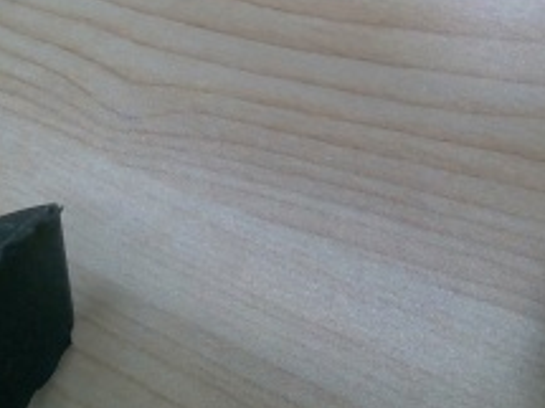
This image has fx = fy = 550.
Relative to the camera, the spot at pixel 292,44 sits at a depth of 12.4 centimetres.
Straight-line distance, the spot at pixel 409,36 to the spot at pixel 292,44: 2.7 centimetres.
The difference in camera distance, the spot at pixel 44,117 minus the spot at pixel 138,343, is 2.1 centimetres.
The distance between the camera and the spot at pixel 19,376 comes out to 7.3 centimetres.
From where the picture was taken, the spot at pixel 196,206 is about 10.7 centimetres away.
Seen from the camera, the spot at pixel 434,297 lies at a depth of 9.8 centimetres.
The spot at pixel 409,36 lies at roughly 12.4 centimetres from the camera.
